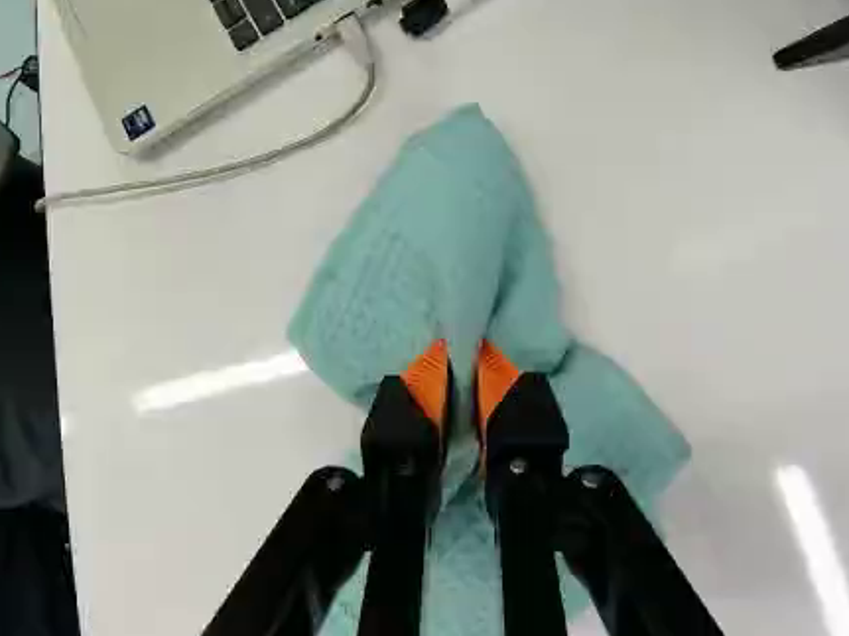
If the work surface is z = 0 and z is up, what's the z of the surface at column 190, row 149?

0.0 cm

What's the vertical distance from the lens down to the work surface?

23.9 cm

